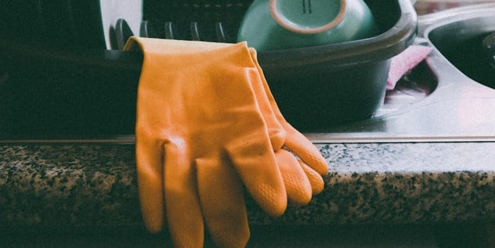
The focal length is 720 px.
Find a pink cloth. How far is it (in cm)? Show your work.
Position in the image: (405, 63)
Edge pixels: (387, 81), (423, 46)
Size in pixels = sqrt((423 - 387)^2 + (81 - 46)^2) = 50 px
Real size ≈ 7.2 cm
Depth = focal length * real size / size in pixels = 720 * 7.2 / 50 = 103.7 cm
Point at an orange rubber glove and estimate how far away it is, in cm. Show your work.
Position in the image: (291, 137)
Edge pixels: (249, 48), (320, 191)
Size in pixels = sqrt((320 - 249)^2 + (191 - 48)^2) = 160 px
Real size ≈ 15.6 cm
Depth = focal length * real size / size in pixels = 720 * 15.6 / 160 = 70.2 cm
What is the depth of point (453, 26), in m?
1.234
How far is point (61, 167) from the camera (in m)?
0.708
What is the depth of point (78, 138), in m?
0.770
